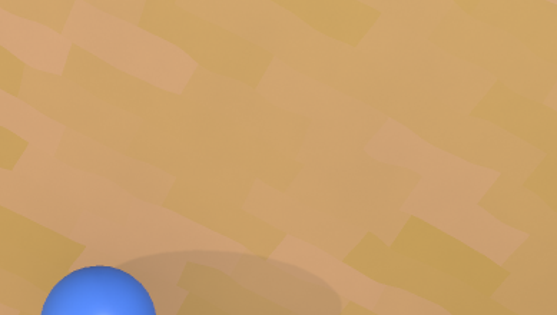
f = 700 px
Range to the surface at [146, 307]? (in centimeters) Round it.
Answer:
Depth: 24 cm.
What's the camera's distance to the surface at [133, 205]? (in centimeters) Round it.
Answer:
Its depth is about 26 cm.
What depth does the camera see the surface at [113, 257] at? (in centimeters) Round it.
Answer:
Looks like 26 cm.
Camera distance of the surface at [430, 89]? (in centimeters) Round it.
Answer:
The depth is 25 cm.
How far back from the lens is the surface at [496, 68]? (in centimeters) Round it.
Answer:
Somewhere near 25 cm.
